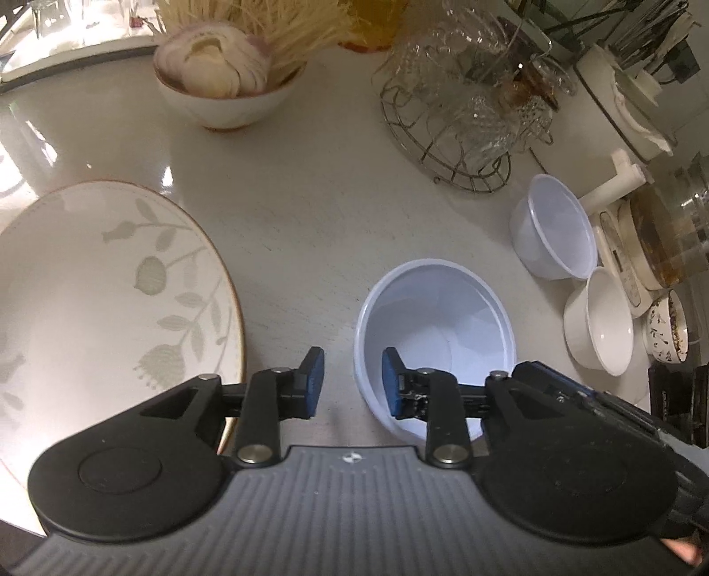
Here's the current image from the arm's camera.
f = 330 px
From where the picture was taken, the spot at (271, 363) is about 0.20 m away.
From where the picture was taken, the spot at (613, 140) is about 0.28 m away.
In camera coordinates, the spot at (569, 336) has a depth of 0.28 m.
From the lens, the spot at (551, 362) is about 0.28 m away.
